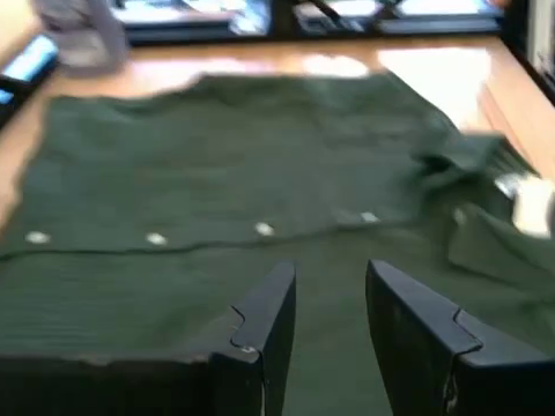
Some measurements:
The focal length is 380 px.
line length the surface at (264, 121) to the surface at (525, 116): 32.4 cm
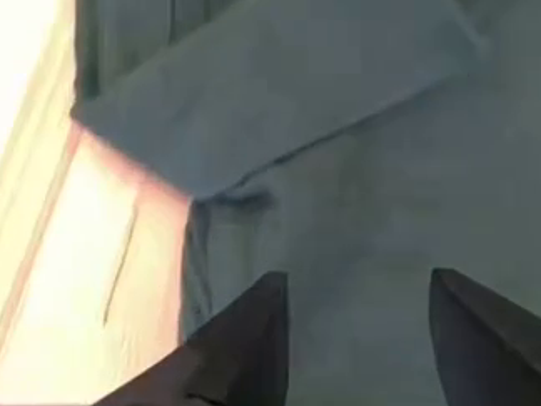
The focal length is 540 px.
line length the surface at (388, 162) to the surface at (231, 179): 5.3 cm
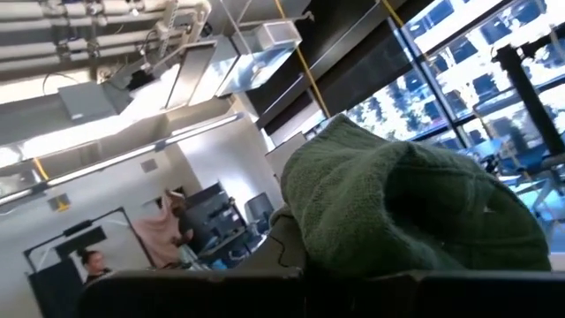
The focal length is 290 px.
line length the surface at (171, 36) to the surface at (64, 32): 84.5 cm
